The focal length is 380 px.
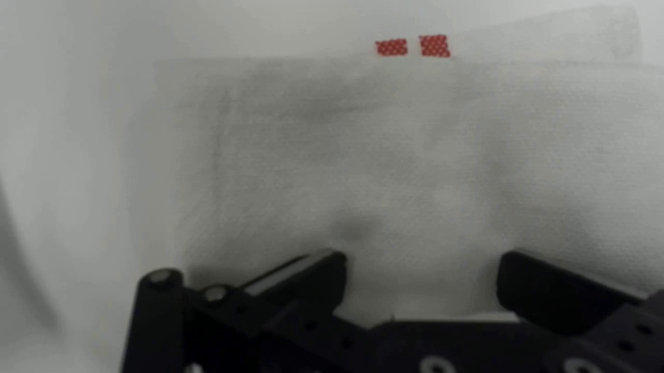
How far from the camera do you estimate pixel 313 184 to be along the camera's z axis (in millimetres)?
139

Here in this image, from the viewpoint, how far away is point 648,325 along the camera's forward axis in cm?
9.5

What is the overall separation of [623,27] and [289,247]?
14.5 cm

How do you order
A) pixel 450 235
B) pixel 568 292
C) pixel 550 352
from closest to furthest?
1. pixel 550 352
2. pixel 568 292
3. pixel 450 235

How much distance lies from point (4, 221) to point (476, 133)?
0.589ft

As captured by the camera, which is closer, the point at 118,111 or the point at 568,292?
the point at 568,292

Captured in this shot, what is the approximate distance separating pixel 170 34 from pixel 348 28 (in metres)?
0.07

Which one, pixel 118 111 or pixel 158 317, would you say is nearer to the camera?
pixel 158 317

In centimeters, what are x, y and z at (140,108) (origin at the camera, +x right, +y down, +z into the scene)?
(-7.2, -3.0, 14.1)

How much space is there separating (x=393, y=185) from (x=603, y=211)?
0.08m

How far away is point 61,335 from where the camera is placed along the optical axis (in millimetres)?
145

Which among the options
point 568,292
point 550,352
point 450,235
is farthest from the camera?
point 450,235

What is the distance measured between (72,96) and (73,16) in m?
0.03

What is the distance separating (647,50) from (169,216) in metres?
0.18

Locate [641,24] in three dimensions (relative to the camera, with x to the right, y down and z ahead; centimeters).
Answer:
(10.9, -5.8, 13.5)

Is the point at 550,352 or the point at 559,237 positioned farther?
the point at 559,237

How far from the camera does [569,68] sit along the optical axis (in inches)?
5.45

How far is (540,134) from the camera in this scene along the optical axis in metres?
0.14

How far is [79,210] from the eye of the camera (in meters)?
0.14

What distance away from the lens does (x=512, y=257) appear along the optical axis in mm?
123

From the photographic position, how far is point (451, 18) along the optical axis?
14.2 centimetres

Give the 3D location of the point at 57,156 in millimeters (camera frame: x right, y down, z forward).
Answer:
(-103, -12, 142)

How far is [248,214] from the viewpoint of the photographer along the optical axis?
13.6 cm
